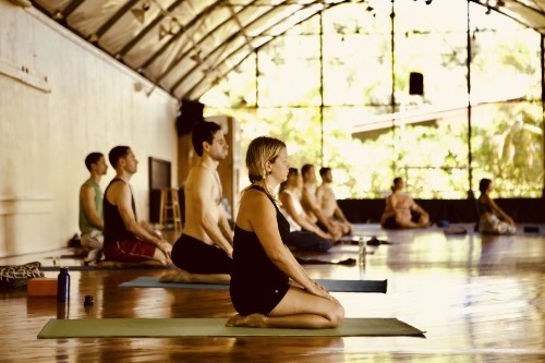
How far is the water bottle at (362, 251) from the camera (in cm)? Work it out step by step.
Edge pixels: (362, 236), (362, 267)
Actual span ≈ 26.3 cm
Span in the image = 267 - 236 = 31 px
Focal length ≈ 1010 px
Distance from the camera = focal length × actual span / span in the image = 1010 × 26.3 / 31 = 856.9 cm
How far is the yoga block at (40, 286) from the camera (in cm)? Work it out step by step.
Edge pixels: (26, 287), (57, 287)
Actual span ≈ 18.1 cm
Span in the image = 57 - 26 = 31 px
Distance from the camera = focal length × actual span / span in the image = 1010 × 18.1 / 31 = 589.7 cm
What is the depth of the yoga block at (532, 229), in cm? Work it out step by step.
Edge pixels: (523, 229), (540, 229)
Actual span ≈ 27.9 cm
Span in the image = 540 - 523 = 17 px
Distance from the camera = focal length × actual span / span in the image = 1010 × 27.9 / 17 = 1657.6 cm
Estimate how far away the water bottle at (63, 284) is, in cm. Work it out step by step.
Edge pixels: (63, 267), (63, 302)
Actual span ≈ 20.2 cm
Span in the image = 302 - 267 = 35 px
Distance from the camera = focal length × actual span / span in the image = 1010 × 20.2 / 35 = 582.9 cm
